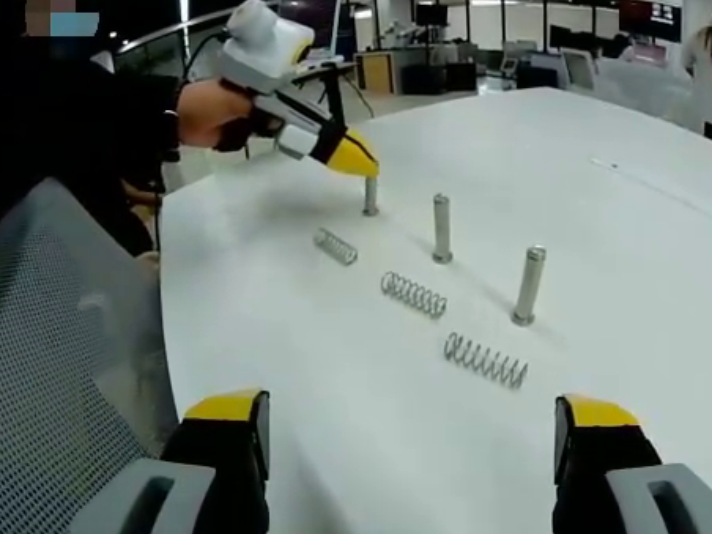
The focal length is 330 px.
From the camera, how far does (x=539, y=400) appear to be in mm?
158

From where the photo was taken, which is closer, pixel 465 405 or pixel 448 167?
pixel 465 405

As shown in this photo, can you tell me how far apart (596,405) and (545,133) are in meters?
0.587

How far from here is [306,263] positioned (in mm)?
300

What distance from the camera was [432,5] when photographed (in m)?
3.543

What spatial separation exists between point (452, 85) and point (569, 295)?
4885 millimetres

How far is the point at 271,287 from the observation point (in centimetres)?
28.1

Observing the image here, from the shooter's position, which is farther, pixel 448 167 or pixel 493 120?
pixel 493 120

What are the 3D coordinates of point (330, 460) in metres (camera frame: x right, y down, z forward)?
(-0.017, 0.103, 0.158)

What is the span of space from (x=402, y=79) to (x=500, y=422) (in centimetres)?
488.4

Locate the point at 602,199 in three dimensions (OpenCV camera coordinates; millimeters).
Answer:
(286, -79, 307)

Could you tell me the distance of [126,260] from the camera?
0.993ft

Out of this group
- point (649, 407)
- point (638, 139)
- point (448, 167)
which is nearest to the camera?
point (649, 407)

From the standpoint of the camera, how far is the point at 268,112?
0.835 feet

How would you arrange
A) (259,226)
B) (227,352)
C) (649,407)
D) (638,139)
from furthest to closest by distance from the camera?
(638,139) > (259,226) > (227,352) > (649,407)

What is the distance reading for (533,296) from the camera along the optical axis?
19.0 cm

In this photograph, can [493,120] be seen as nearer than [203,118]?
No

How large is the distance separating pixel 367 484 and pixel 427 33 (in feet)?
16.836

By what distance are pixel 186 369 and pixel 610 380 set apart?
0.290 m

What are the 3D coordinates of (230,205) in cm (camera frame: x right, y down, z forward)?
(-17.6, -8.3, 43.7)

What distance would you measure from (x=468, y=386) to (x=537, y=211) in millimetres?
220

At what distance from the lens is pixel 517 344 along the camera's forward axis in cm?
19.2

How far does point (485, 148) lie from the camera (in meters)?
0.461
